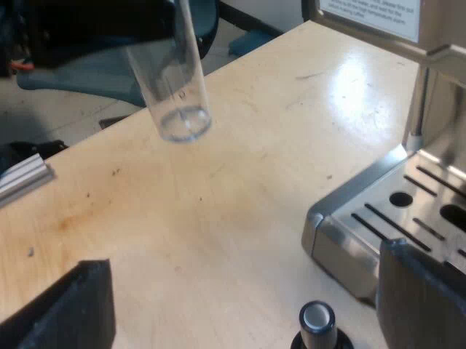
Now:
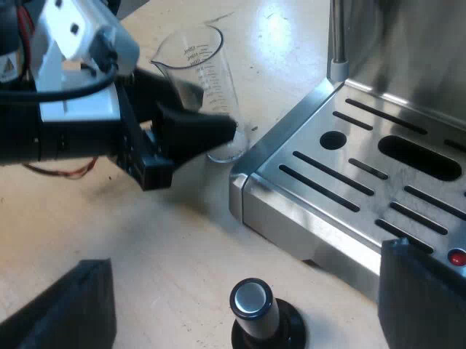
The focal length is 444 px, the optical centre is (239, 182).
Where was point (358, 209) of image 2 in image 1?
hidden
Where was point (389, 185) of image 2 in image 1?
[445, 246]
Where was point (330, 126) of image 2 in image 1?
[400, 187]
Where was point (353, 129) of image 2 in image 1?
[419, 192]
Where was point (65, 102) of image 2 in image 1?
hidden
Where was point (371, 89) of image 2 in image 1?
[440, 160]
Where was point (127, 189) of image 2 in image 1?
[213, 211]
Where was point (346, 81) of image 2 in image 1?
[419, 150]
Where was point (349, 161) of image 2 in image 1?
[413, 219]
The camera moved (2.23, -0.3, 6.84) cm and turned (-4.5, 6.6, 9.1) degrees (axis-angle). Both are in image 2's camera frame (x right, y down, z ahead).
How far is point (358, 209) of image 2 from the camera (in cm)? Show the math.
Match in image 1: hidden, so can't triangulate
Depth by eye ≈ 28.5 cm
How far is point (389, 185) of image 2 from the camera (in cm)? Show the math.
Match in image 1: (445, 246)
Lens distortion: small
Corrected for the turn = (445, 246) rotated by (4.5, -6.6, -9.1) degrees = (389, 181)
Parallax in y = 181 − 185 = -4 px, too small to triangulate
Depth by eye ≈ 28.9 cm
